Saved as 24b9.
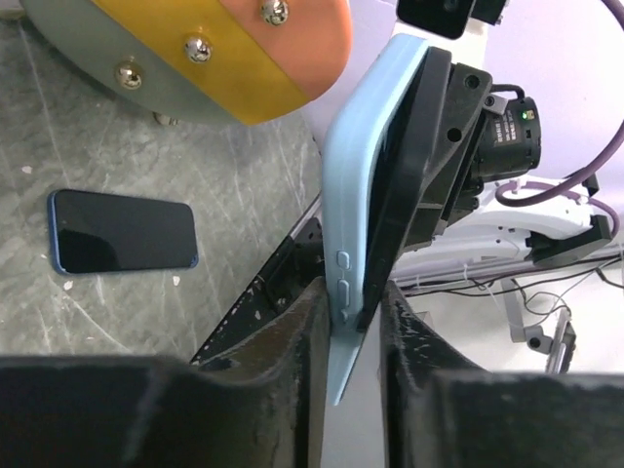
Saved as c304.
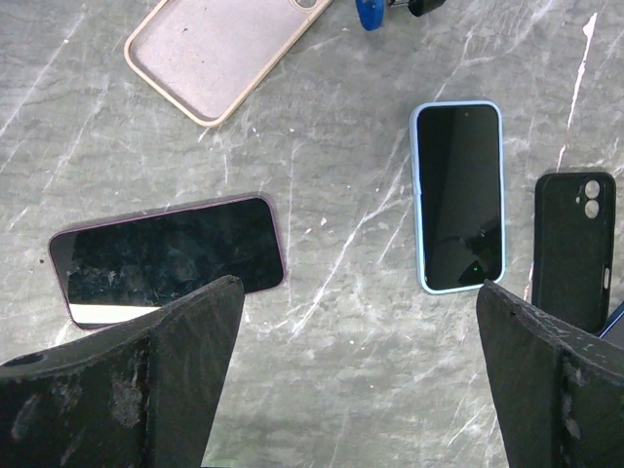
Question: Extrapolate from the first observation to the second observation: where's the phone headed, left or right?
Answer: right

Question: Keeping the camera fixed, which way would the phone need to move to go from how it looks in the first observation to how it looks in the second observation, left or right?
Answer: right

